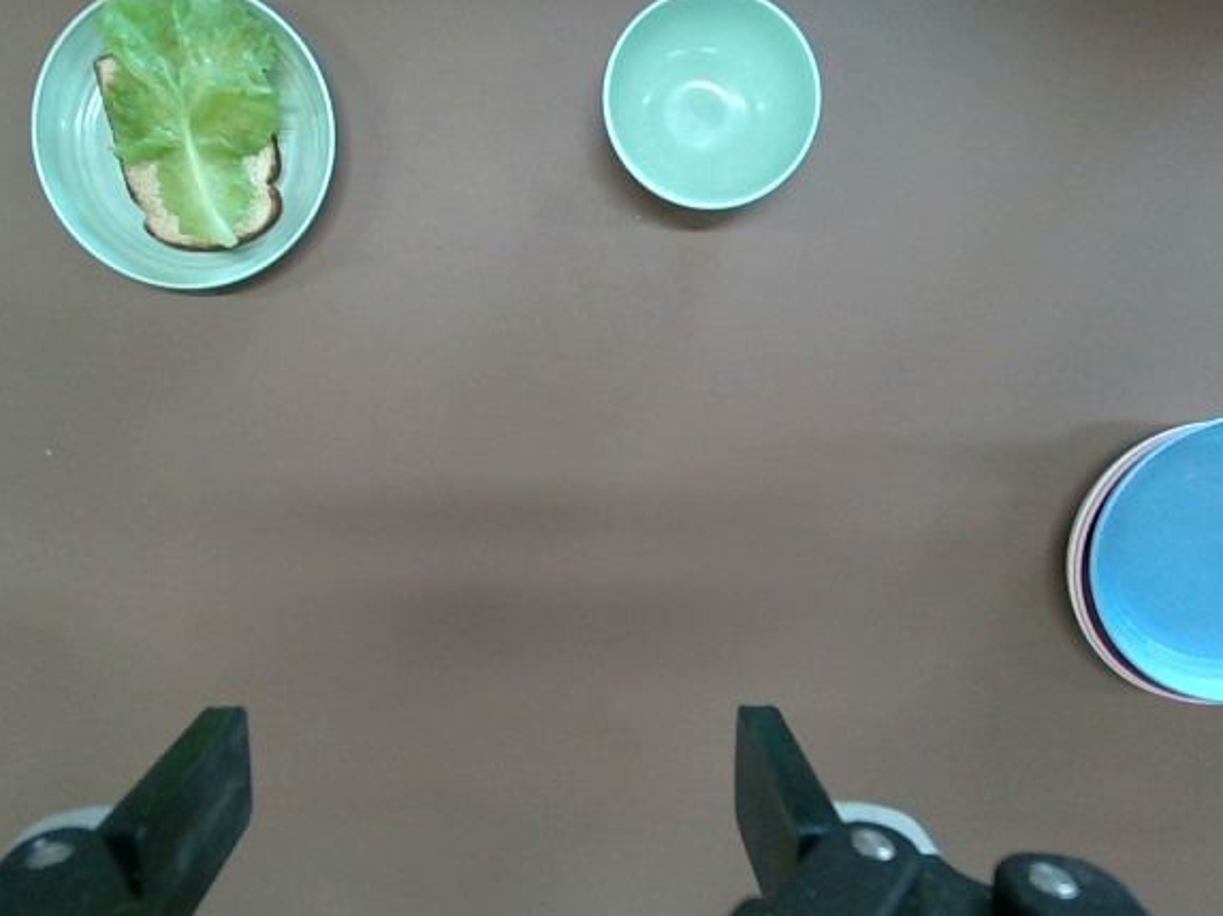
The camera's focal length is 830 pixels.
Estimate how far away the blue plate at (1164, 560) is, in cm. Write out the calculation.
Physical size ≈ 16.0 cm
Edges: (1155, 449), (1155, 680)
Size in the image = 680 − 449 = 231 px
Depth = focal length × physical size / size in the image = 830 × 16.0 / 231 = 57.5 cm
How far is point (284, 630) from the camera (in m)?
0.59
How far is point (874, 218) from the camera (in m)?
0.56
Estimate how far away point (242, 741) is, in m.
0.15
